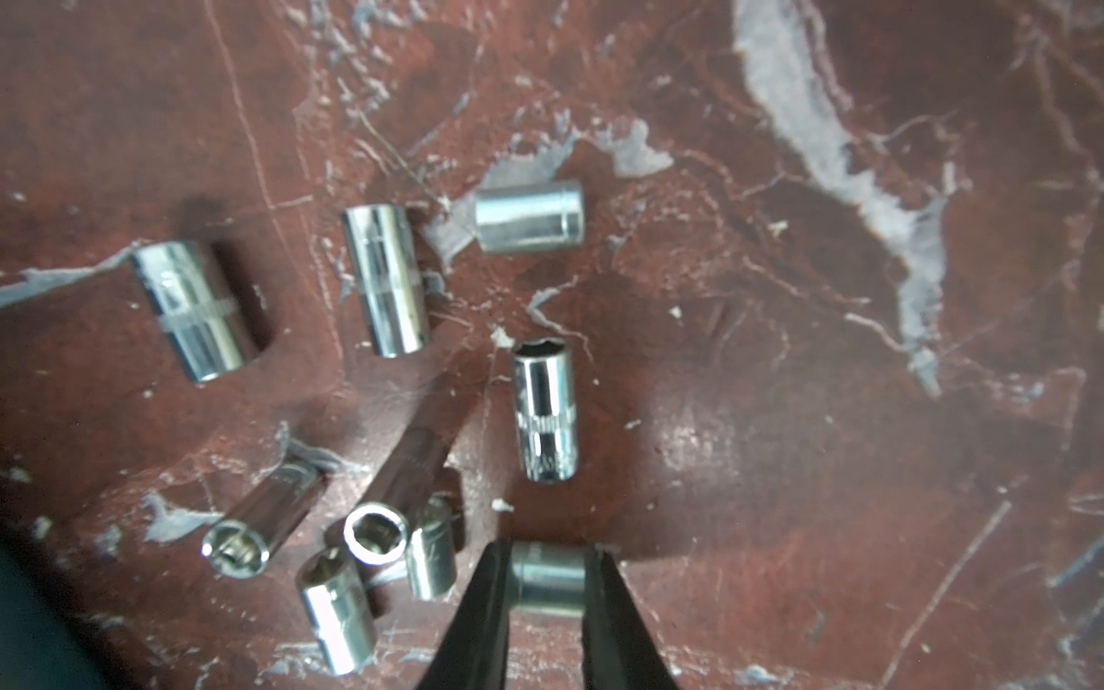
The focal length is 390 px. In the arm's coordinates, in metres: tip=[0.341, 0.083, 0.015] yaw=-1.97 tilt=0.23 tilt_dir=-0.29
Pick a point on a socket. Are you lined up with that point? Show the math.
Socket: pixel (550, 579)
Where the gripper would land: (545, 560)
Error right in the picture ≈ 0.001 m
Error up in the picture ≈ 0.000 m
Picture right, in the arm's axes = (cos(yaw), sin(yaw)) = (cos(-1.97), sin(-1.97)) = (-0.389, -0.921)
Picture up, in the arm's axes = (-sin(yaw), cos(yaw)) = (0.921, -0.389)
Move = error right * picture right + error up * picture up = 0.001 * (-0.389, -0.921) + 0.000 * (0.921, -0.389) = (0.000, -0.001) m
Target = tip + move = (0.341, 0.083) + (0.000, -0.001) = (0.341, 0.082) m
Length of the move = sqrt(0.000^2 + (-0.001)^2) = 0.001 m
Lined up (within 0.02 m)? 0.001 < 0.02, so yes
